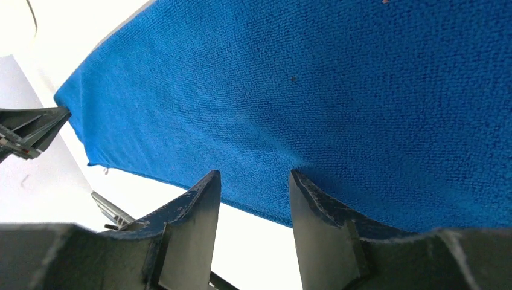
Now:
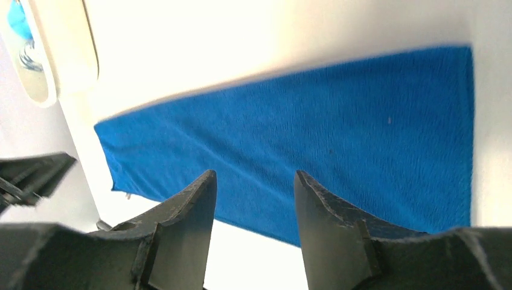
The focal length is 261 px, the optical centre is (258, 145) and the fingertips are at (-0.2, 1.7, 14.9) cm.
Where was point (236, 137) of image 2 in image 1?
[177, 78]
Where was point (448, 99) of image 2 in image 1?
out of view
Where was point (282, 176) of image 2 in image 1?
[237, 128]
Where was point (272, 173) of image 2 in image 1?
[225, 125]
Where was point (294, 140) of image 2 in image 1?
[244, 69]
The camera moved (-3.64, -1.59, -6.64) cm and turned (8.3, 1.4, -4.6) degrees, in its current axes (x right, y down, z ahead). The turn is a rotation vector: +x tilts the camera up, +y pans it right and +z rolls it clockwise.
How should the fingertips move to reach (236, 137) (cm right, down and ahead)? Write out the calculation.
Match in image 1: (177, 78)
Lens distortion: small
Corrected for the turn = (177, 78) rotated by (-8.3, -1.4, 4.6) degrees = (176, 110)
Shift in x = 176 − 236 = -60 px
Pixels from centre = 176 − 258 = -82 px
Depth = (focal length × move right − pixels from centre × move ahead) / shift = (261 × (-3.64) − (-82) × (-6.64)) / (-60) = (-950.04 − 544.48) / (-60) = -1494.52 / (-60) = 24.9 cm
Right of the camera = (x − centre x) × depth / focal length = (236 − 258) × 24.9 / 261 = -2.1 cm
Down from the camera = (y − centre y) × depth / focal length = (137 − 145) × 24.9 / 261 = -0.8 cm
Offset = (right, down, depth) − fingertips = (-2.1, -0.8, 24.9) − (-0.2, 1.7, 14.9) = (-1.9, -2.5, 10.0) cm
Between the fingers? no
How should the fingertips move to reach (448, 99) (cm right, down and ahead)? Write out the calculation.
Match in image 1: out of view, so can't triangulate
Estimated depth ≈ 13.1 cm
Right of the camera ≈ 9.7 cm
Down from the camera ≈ -2.3 cm
Offset = (right, down, depth) − fingertips = (9.7, -2.3, 13.1) − (-0.2, 1.7, 14.9) = (9.9, -4.0, -1.8) cm
Between the fingers? no
